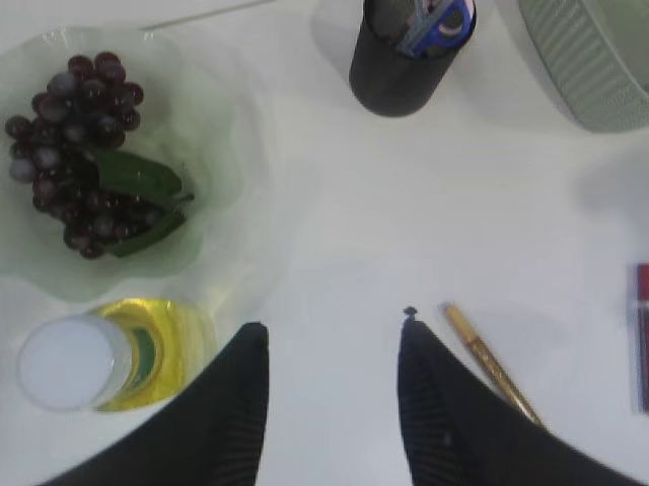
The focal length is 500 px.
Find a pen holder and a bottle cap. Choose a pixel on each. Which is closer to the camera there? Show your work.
Pen holder: pixel (392, 83), depth ≈ 40.3 cm
Bottle cap: pixel (75, 361), depth ≈ 20.3 cm
Compare the depths: 20.3 < 40.3
Answer: bottle cap
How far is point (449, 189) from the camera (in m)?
0.450
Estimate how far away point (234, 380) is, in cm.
9.0
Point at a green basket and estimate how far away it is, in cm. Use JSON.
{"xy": [591, 43], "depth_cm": 40.5}
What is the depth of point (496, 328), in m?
0.425
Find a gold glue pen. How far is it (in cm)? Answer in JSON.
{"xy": [456, 318], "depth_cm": 41.8}
